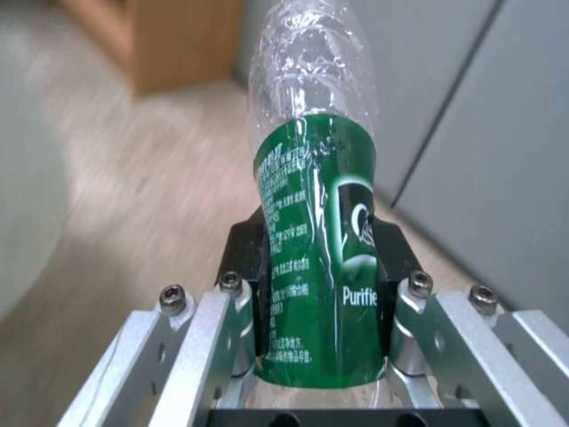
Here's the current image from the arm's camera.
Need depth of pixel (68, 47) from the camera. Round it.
Around 71cm.
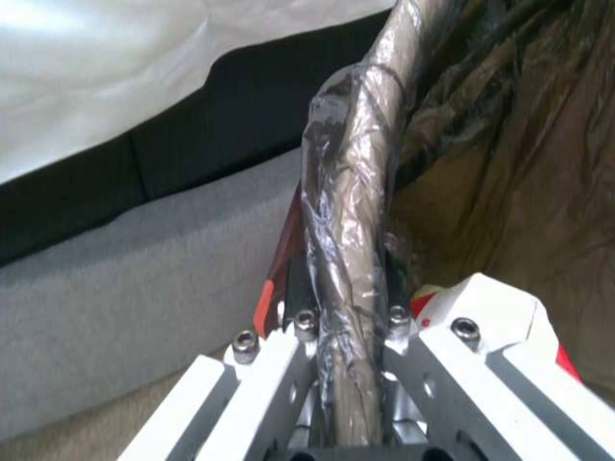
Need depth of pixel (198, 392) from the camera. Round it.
Around 8cm.
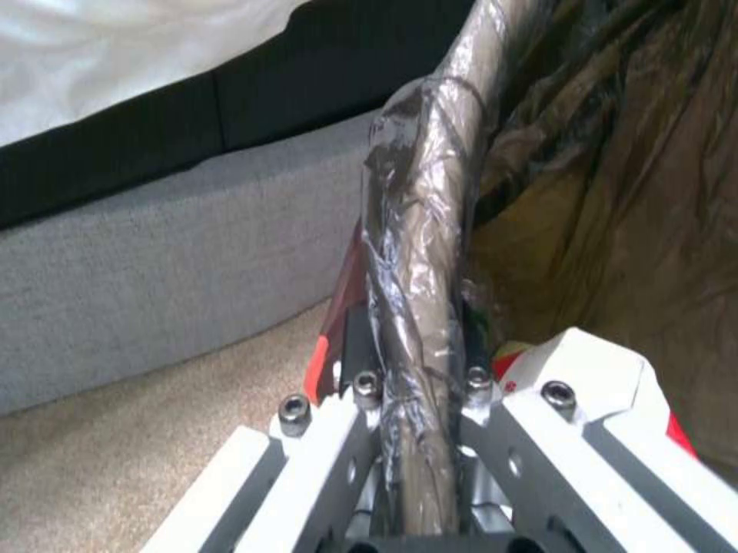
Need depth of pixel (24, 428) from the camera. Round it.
Around 37cm.
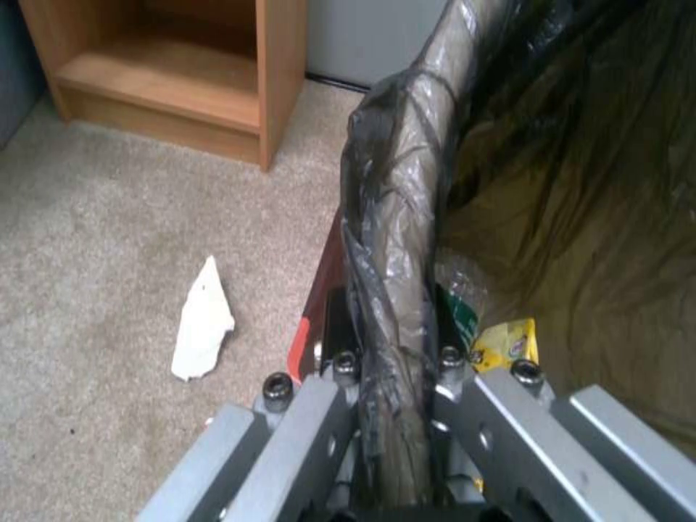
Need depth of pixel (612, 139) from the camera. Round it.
Around 20cm.
